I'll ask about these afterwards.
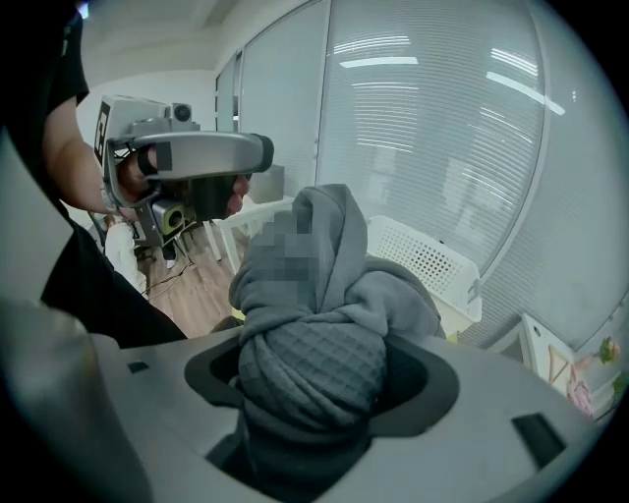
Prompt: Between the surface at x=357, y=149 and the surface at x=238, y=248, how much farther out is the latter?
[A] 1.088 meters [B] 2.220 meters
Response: A

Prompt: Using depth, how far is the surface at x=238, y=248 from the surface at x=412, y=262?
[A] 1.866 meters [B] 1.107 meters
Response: A

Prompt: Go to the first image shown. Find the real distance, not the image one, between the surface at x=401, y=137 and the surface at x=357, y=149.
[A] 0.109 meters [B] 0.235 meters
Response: B

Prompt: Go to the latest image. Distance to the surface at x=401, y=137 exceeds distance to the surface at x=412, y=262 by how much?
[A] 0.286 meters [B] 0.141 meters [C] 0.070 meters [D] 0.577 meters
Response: C

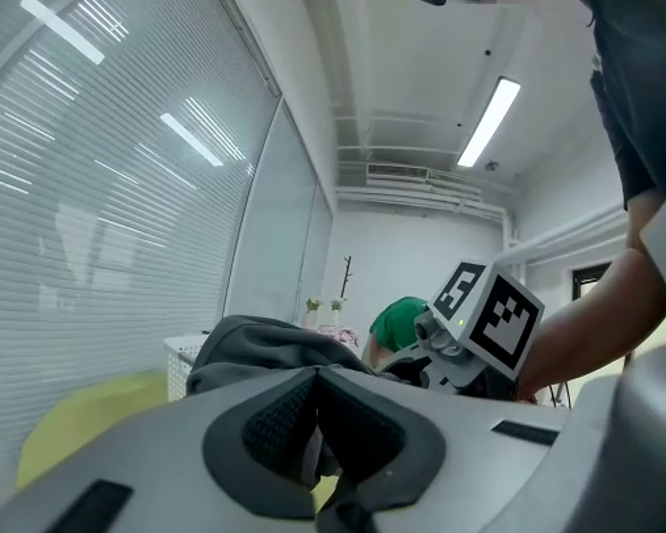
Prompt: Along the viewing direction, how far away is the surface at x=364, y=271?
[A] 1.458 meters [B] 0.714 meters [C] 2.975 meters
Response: C

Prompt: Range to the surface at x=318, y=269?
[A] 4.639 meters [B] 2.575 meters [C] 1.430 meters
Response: B

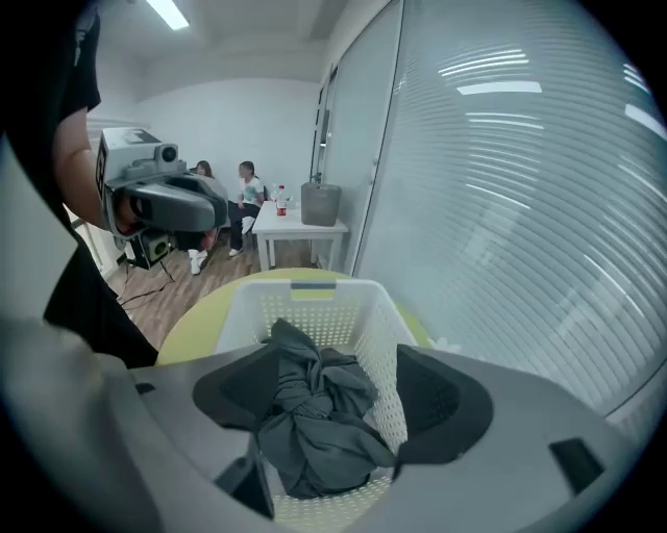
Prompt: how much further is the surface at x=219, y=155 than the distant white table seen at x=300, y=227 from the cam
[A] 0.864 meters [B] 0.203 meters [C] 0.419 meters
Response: A

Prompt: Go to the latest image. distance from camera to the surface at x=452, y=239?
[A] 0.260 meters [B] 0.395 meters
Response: B

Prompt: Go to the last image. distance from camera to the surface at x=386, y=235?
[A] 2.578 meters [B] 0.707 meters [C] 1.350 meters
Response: B

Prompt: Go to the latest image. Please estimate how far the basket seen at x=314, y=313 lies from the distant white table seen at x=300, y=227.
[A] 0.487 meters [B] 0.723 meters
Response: B

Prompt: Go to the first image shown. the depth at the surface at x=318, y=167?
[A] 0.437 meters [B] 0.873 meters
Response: B

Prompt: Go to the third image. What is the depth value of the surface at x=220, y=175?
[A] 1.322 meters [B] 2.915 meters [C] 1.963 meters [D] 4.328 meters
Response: C

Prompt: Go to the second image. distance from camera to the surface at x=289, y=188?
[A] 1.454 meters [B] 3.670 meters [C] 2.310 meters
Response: A

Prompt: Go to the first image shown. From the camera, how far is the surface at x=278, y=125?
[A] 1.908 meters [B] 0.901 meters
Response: B

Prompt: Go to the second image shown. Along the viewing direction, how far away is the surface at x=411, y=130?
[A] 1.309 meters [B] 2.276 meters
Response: B

